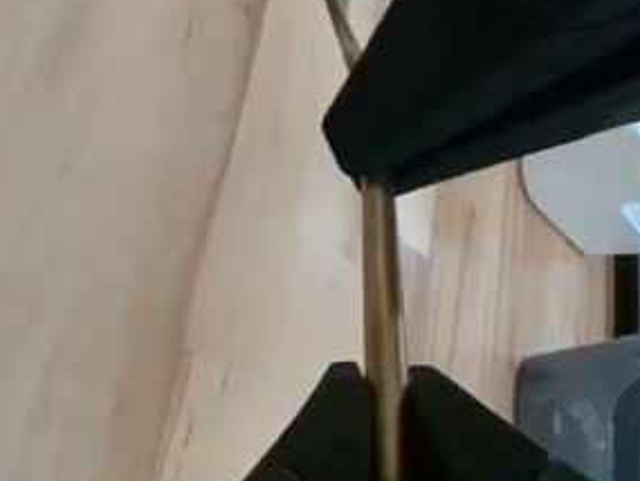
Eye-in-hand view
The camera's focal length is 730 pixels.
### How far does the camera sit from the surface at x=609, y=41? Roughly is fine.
about 10 cm

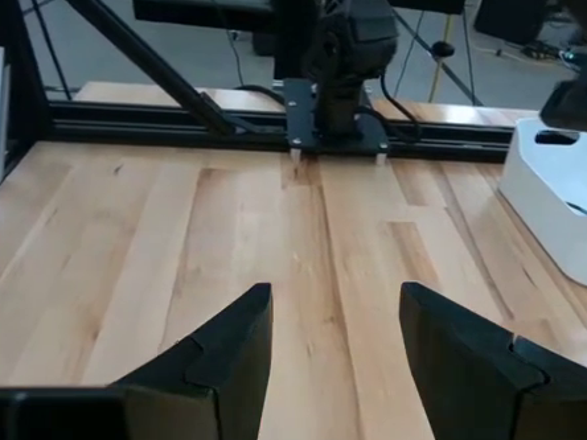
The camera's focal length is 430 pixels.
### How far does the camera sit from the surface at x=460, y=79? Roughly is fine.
about 313 cm

